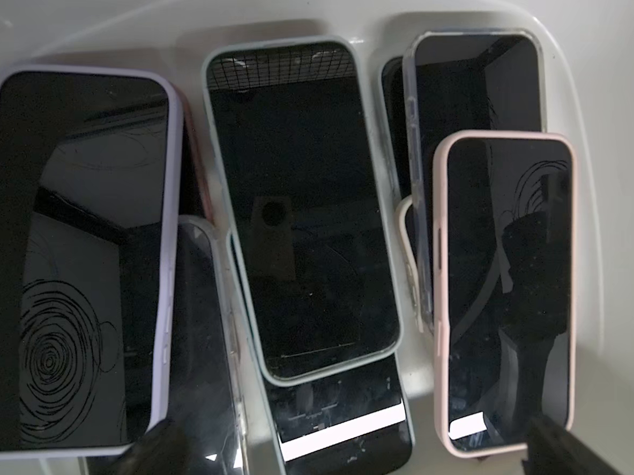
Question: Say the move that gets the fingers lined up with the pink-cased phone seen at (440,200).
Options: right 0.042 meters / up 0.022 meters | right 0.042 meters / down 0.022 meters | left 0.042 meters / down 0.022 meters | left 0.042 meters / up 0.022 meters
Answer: right 0.042 meters / up 0.022 meters

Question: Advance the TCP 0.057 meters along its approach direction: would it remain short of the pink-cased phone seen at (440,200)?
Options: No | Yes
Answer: Yes

